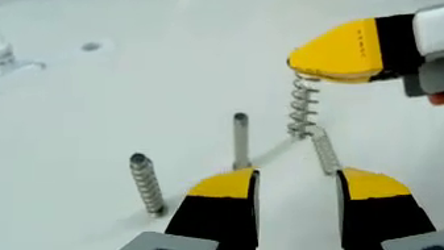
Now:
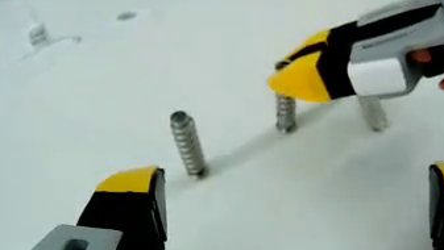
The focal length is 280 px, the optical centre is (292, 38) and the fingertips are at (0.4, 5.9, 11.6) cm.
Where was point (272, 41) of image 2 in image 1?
[231, 83]
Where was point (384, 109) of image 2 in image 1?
[335, 151]
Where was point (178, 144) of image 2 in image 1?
[137, 183]
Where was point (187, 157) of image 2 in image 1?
[146, 196]
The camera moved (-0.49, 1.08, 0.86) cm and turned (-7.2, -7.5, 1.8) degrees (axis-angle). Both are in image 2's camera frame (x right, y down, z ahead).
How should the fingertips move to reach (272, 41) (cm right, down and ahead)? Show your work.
In image 1: (231, 83)
Lens distortion: small
Corrected for the turn = (231, 83) rotated by (7.2, 7.5, -1.8) degrees = (270, 48)
Parallax in y = 48 − 41 = 7 px, too small to triangulate
Depth ≈ 35.6 cm
Right of the camera = (x − centre x) × depth ÷ focal length = (272 − 292) × 35.6 ÷ 280 = -2.5 cm
Down from the camera = (y − centre y) × depth ÷ focal length = (41 − 38) × 35.6 ÷ 280 = 0.4 cm
Offset = (right, down, depth) − fingertips = (-2.5, 0.4, 35.6) − (0.4, 5.9, 11.6) = (-2.9, -5.5, 24.0) cm
Between the fingers? no
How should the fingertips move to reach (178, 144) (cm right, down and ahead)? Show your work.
In image 1: (137, 183)
Lens distortion: too large to triangulate
Depth ≈ 15.8 cm
Right of the camera ≈ -7.2 cm
Down from the camera ≈ 6.7 cm
Offset = (right, down, depth) − fingertips = (-7.2, 6.7, 15.8) − (0.4, 5.9, 11.6) = (-7.6, 0.8, 4.2) cm
Between the fingers? no
